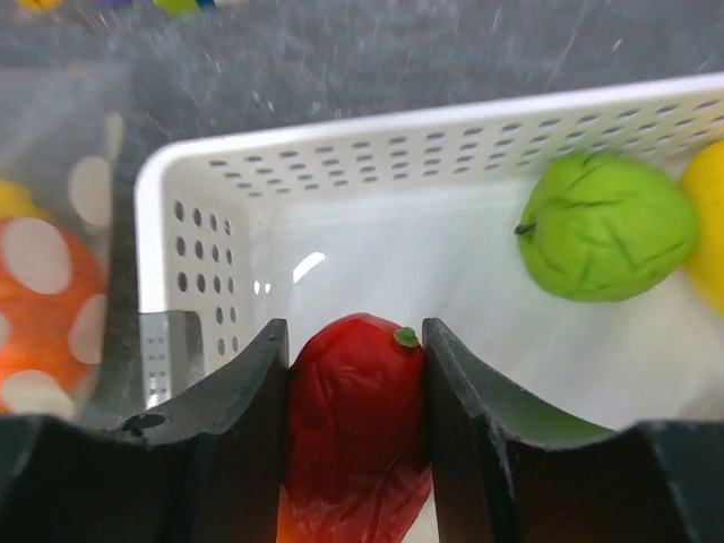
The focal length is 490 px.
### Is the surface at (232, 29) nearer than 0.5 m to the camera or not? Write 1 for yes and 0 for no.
1

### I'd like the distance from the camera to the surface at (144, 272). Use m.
~0.188 m

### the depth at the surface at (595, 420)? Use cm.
~24.3 cm

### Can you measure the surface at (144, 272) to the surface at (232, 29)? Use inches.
~6.7 in

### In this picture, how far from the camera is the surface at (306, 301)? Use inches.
~10.3 in

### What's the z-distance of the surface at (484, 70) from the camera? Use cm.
~26.6 cm

